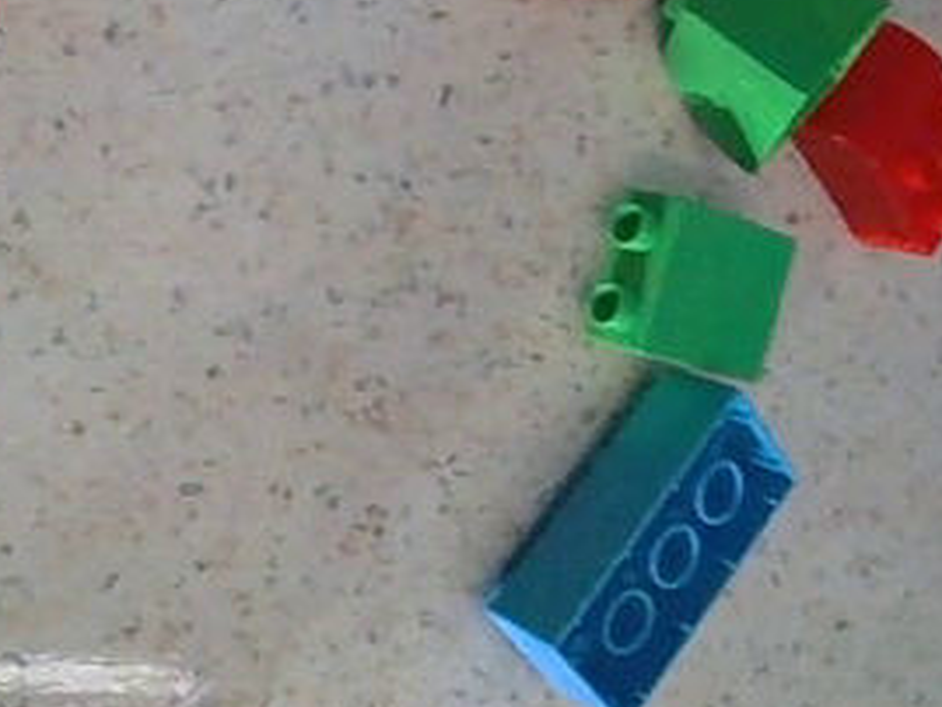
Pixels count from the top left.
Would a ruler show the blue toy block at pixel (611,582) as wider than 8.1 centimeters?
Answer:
No.
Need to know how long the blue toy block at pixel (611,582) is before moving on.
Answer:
6.6 centimeters.
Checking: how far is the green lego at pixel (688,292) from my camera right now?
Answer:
26.7 centimeters.
